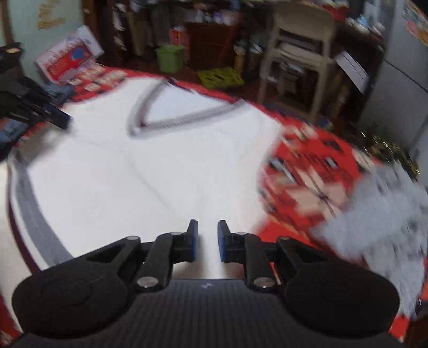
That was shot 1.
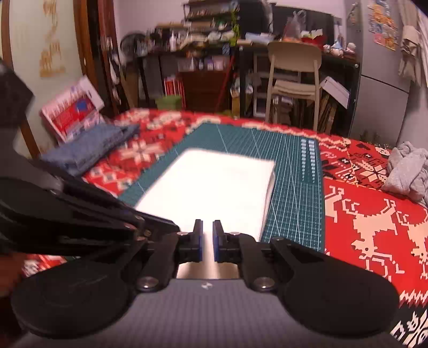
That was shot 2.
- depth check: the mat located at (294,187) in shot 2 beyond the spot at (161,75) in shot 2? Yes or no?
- no
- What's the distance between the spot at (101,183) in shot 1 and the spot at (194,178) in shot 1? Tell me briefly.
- Roughly 11.1 cm.
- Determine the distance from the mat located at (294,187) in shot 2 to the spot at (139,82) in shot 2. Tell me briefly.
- Estimated: 269.4 cm.
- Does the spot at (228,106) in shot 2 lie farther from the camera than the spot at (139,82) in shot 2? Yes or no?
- no
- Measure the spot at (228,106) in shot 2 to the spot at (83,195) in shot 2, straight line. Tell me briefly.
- Looks like 181.3 cm.
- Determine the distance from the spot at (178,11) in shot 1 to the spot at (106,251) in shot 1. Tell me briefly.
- My estimate is 250.5 cm.
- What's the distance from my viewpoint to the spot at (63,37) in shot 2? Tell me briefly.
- I'd estimate 102.1 cm.
